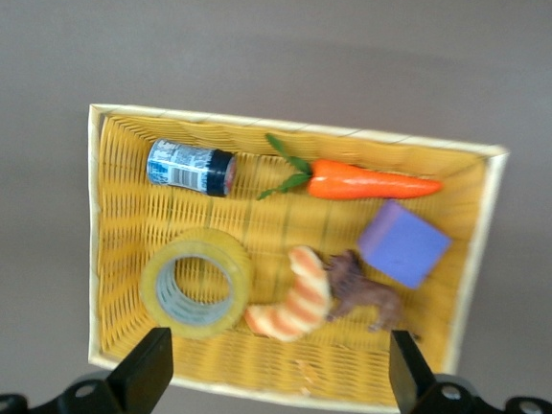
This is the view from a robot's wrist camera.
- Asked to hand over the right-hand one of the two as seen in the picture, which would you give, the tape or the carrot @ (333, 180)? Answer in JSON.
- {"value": "the carrot"}
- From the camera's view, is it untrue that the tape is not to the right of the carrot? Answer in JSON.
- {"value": "no"}
